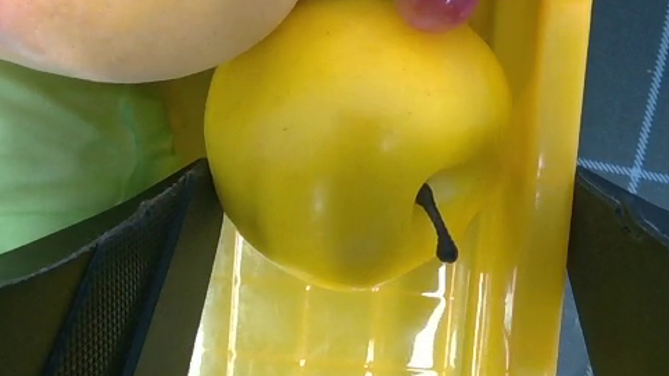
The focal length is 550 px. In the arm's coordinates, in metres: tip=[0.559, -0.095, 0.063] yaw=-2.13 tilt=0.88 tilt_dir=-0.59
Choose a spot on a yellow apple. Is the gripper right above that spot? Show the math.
Yellow apple: pixel (353, 136)
Going straight down, the gripper lands at: (390, 176)
Gap right in the image ~ -0.008 m
Gap up in the image ~ 0.013 m
Image right, in the arm's axes = (cos(yaw), sin(yaw)) = (cos(-2.13), sin(-2.13)) = (-0.531, -0.848)
Image up, in the arm's axes = (-sin(yaw), cos(yaw)) = (0.848, -0.531)
Move = gap right * image right + gap up * image up = -0.008 * (-0.531, -0.848) + 0.013 * (0.848, -0.531) = (0.015, 0.000) m
Goal = tip + move = (0.559, -0.095) + (0.015, 0.000) = (0.574, -0.095) m
Length of the move = sqrt(0.015**2 + 0.000**2) = 0.015 m
Lined up (within 0.02 m)? 0.015 < 0.02, so yes
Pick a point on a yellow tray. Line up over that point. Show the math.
Yellow tray: pixel (539, 120)
Going straight down, the gripper lands at: (390, 176)
Gap right in the image ~ 0.035 m
Gap up in the image ~ 0.016 m
Image right, in the arm's axes = (cos(yaw), sin(yaw)) = (cos(-2.13), sin(-2.13)) = (-0.531, -0.848)
Image up, in the arm's axes = (-sin(yaw), cos(yaw)) = (0.848, -0.531)
Move = gap right * image right + gap up * image up = 0.035 * (-0.531, -0.848) + 0.016 * (0.848, -0.531) = (-0.005, -0.038) m
Goal = tip + move = (0.559, -0.095) + (-0.005, -0.038) = (0.554, -0.133) m
Length of the move = sqrt((-0.005)**2 + (-0.038)**2) = 0.038 m
Lined up before moving (within 0.02 m)? 0.038 >= 0.02, so no
